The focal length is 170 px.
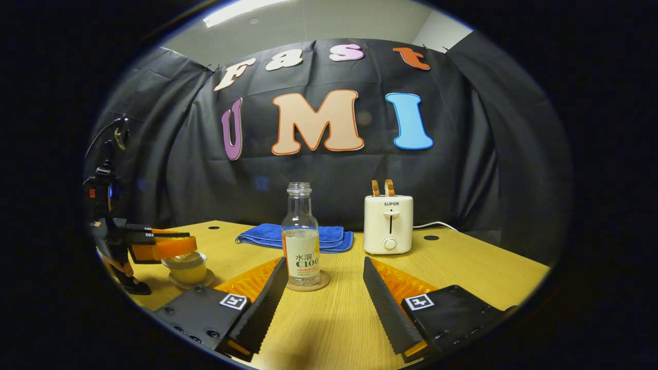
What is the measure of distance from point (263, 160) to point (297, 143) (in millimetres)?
174

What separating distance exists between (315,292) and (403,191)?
497 millimetres

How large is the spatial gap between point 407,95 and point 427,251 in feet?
2.259

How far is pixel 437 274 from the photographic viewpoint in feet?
0.749

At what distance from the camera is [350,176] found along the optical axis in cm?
60.5

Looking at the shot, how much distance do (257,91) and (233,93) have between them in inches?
8.06

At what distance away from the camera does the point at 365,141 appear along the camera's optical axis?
0.591 meters

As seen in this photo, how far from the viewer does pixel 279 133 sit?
2.108 ft

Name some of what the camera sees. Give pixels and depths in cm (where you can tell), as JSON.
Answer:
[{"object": "table", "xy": [477, 267]}, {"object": "water bottle", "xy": [301, 236]}, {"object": "coaster", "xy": [323, 281], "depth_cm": 24.8}]

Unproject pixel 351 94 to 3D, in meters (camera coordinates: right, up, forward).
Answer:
(0.096, 0.465, 0.591)

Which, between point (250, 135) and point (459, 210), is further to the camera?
point (250, 135)

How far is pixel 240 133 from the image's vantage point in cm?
64.1

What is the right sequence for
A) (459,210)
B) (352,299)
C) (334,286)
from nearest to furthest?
(352,299) → (334,286) → (459,210)

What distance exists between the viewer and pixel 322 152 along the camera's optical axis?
0.619 metres

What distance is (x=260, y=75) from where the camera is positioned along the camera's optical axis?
2.193ft

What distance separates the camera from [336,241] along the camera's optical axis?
17.49 inches

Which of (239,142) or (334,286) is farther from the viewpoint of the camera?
(239,142)

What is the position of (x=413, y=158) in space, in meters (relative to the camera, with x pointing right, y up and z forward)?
(0.321, 0.137, 0.559)
